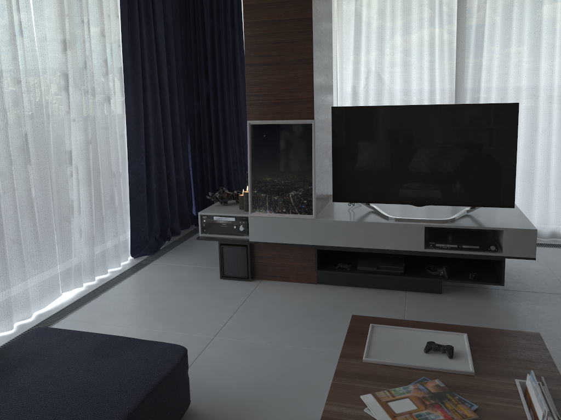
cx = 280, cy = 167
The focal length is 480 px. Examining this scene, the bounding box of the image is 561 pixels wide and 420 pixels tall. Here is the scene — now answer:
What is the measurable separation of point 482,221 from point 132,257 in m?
2.87

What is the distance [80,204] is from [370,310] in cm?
218

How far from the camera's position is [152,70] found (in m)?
4.42

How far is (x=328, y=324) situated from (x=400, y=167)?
1.20 metres

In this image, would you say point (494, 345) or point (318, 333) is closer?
point (494, 345)

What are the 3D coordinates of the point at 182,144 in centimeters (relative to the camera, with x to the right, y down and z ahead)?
(-103, -24, 507)

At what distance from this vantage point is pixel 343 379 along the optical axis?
1.77 metres

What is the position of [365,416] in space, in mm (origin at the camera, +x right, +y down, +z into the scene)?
(273, 807, 1558)

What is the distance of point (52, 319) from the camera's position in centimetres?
308

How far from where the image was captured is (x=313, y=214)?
3421 mm

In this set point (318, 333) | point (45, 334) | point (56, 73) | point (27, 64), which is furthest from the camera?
point (56, 73)

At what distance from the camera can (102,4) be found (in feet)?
12.2

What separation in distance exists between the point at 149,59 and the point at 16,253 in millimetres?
2111

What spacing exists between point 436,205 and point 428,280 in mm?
662

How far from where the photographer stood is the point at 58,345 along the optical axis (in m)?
2.14

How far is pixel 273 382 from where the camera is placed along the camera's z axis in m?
2.34

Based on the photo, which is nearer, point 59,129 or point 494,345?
point 494,345

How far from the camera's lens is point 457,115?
10.7ft

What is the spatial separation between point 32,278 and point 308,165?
1.97 m

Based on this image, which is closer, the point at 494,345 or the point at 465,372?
the point at 465,372

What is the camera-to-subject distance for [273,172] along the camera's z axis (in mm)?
3485

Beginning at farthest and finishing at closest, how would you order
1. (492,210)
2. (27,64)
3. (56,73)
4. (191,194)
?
(191,194), (492,210), (56,73), (27,64)

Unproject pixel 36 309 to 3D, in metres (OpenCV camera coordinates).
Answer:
(-1.60, 0.94, 3.18)
